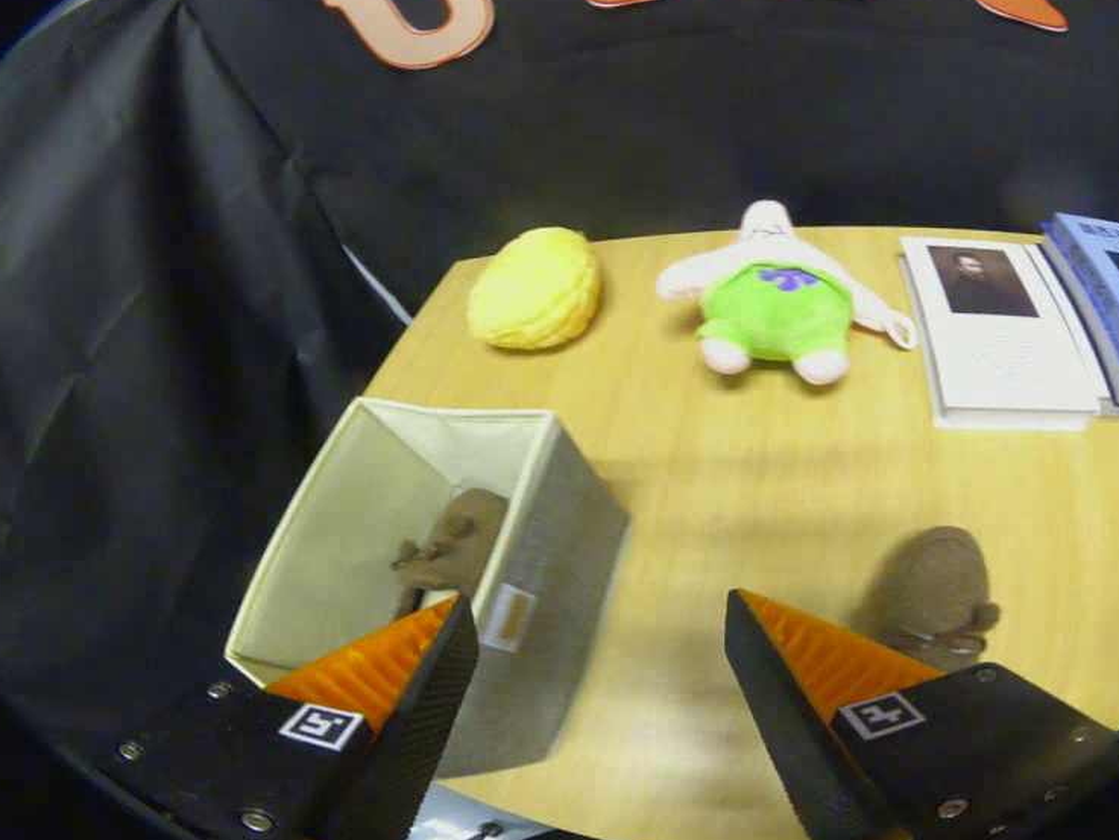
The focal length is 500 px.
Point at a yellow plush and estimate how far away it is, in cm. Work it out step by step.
Location: (539, 284)
Opposite edges: (472, 288), (600, 288)
Size in the image = 600 − 472 = 128 px
Actual size ≈ 14.8 cm
Distance from the camera = focal length × actual size ÷ size in the image = 500 × 14.8 ÷ 128 = 57.8 cm
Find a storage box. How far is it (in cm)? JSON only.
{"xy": [404, 456], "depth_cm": 39.8}
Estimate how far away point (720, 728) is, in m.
0.270
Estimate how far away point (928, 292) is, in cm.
42.5
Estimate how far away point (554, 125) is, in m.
0.652
